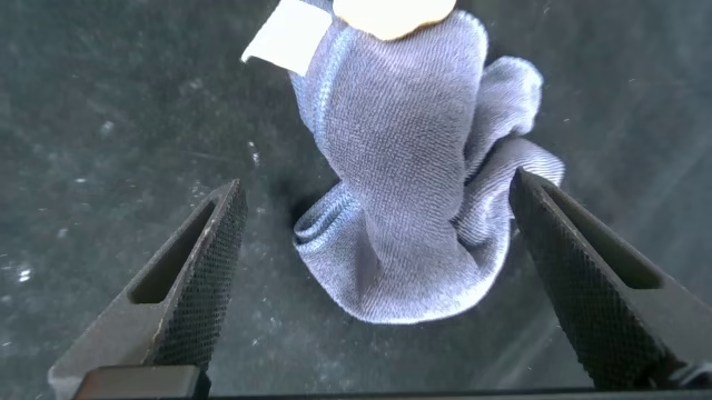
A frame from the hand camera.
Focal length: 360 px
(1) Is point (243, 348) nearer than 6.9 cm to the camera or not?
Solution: Nope
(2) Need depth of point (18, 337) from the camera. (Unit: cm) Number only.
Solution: 13.9
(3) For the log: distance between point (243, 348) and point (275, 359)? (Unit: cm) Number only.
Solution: 1.6
